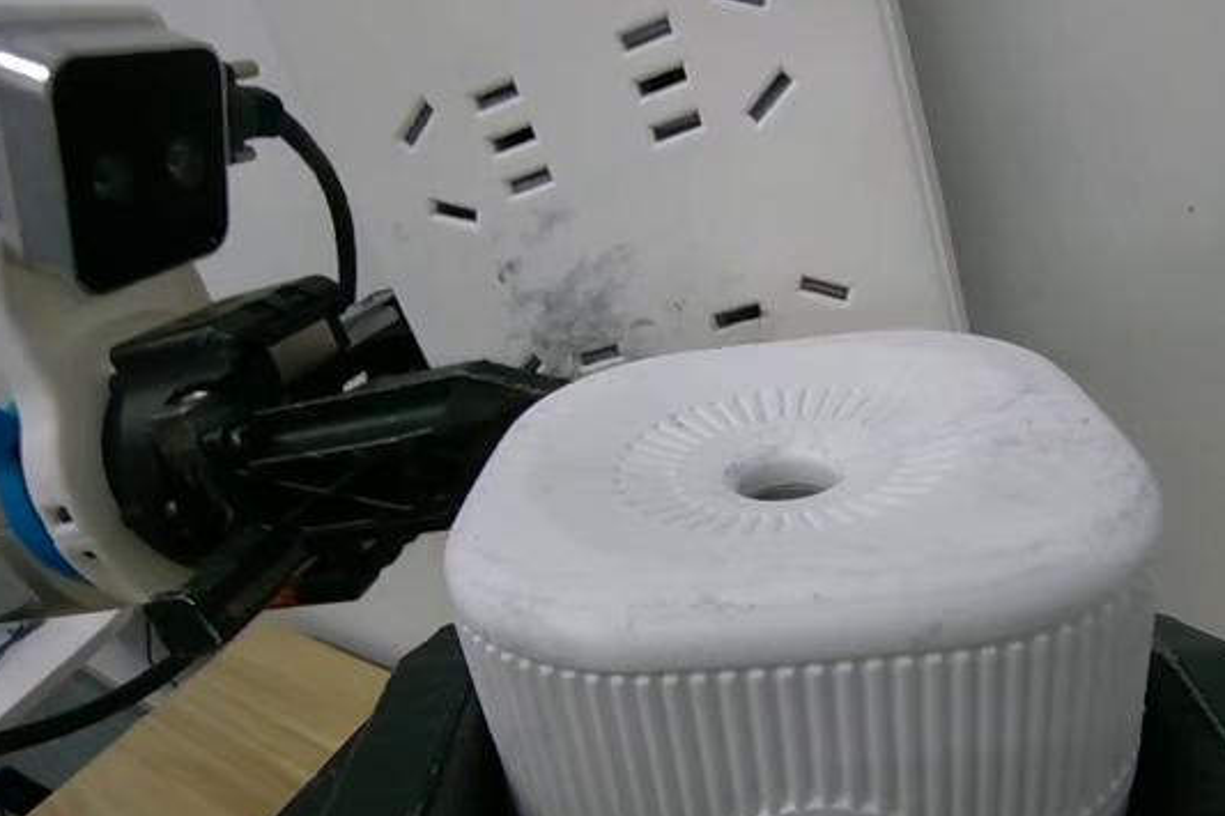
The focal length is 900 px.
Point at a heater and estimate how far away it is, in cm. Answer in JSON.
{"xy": [803, 667], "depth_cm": 5.9}
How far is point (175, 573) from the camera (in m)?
0.194
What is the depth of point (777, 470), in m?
0.084
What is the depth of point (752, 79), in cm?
14.6
